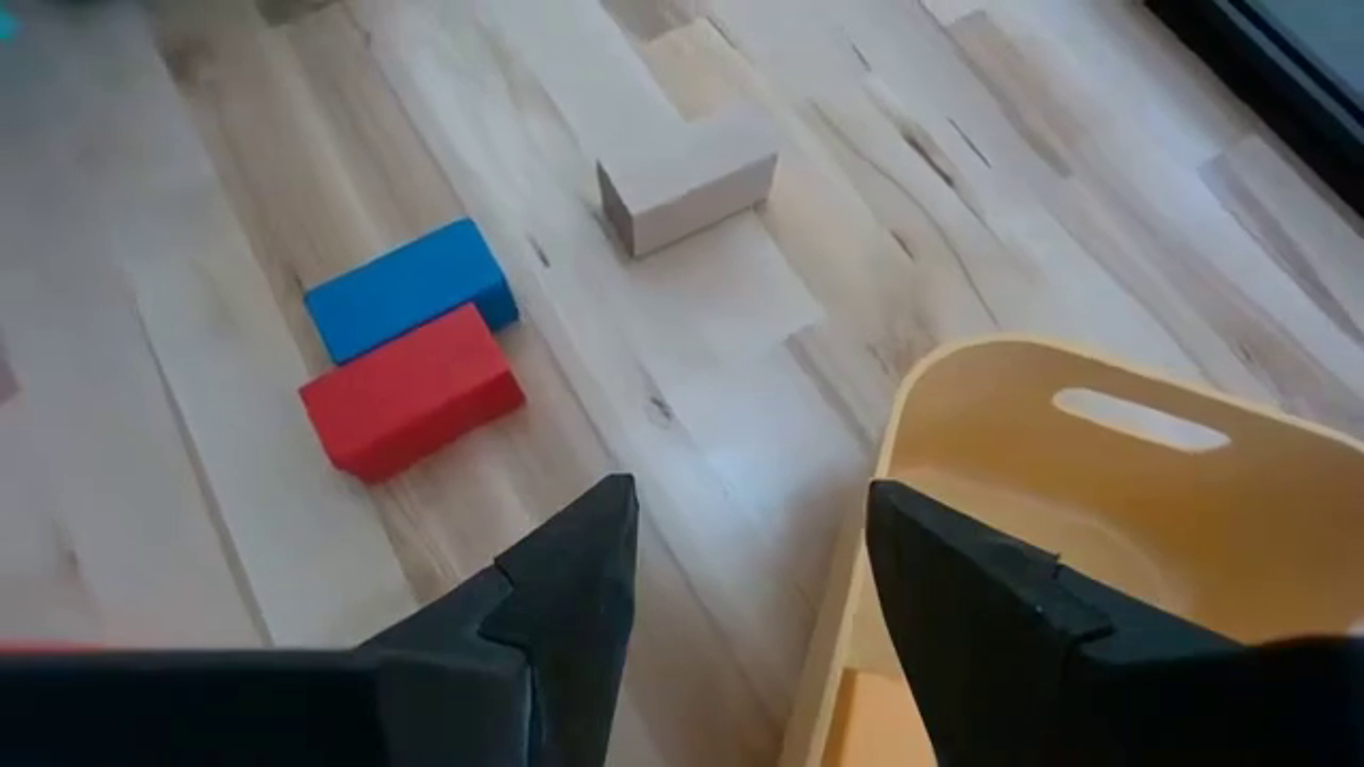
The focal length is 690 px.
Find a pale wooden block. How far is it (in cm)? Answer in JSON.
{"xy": [687, 175], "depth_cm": 24.6}
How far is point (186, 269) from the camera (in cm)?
25.5
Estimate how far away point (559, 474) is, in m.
0.24
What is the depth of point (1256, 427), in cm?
17.5
